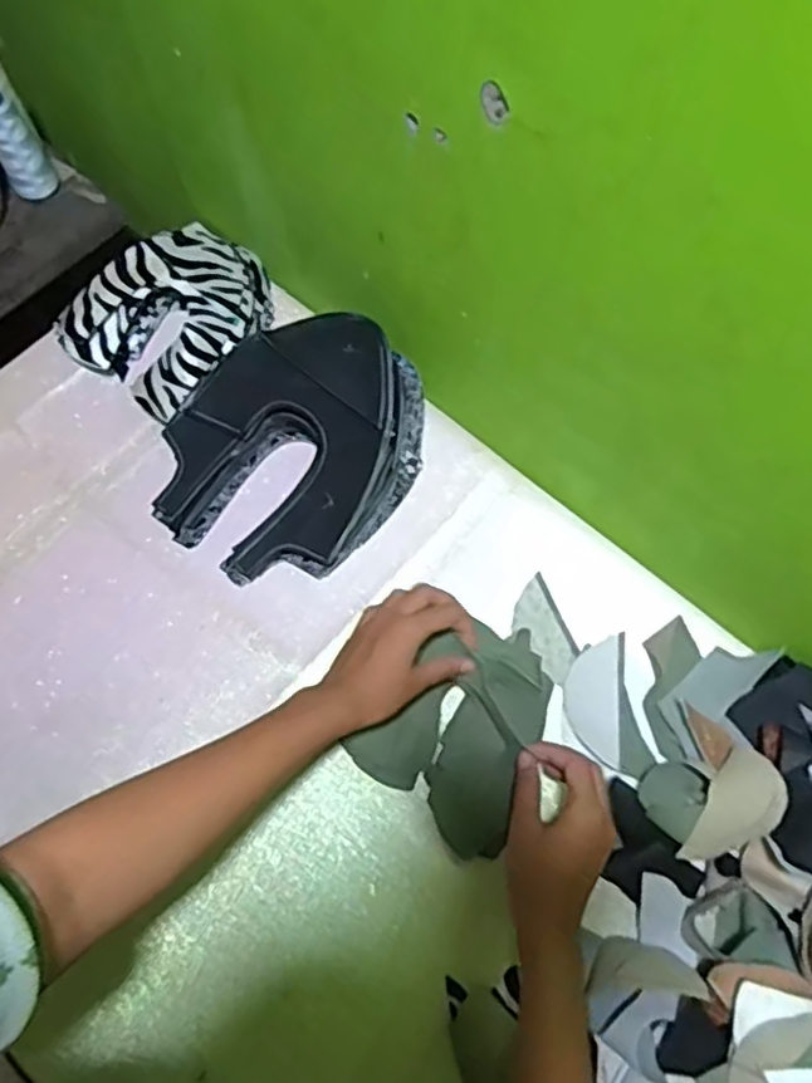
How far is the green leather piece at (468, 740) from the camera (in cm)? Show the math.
Endpoints: (366, 774), (526, 631)
Physical size ~ 16.9 cm
Size in the image = sqrt((526 - 366)**2 + (774 - 631)**2) = 215 px
Focal length ~ 790 px
Distance from the camera = focal length * physical size / size in the image = 790 * 16.9 / 215 = 62.1 cm
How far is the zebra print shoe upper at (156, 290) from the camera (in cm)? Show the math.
Endpoints: (97, 374), (237, 244)
Physical size ~ 18.1 cm
Size in the image = sqrt((237 - 97)**2 + (374 - 244)**2) = 191 px
Distance from the camera = focal length * physical size / size in the image = 790 * 18.1 / 191 = 74.9 cm
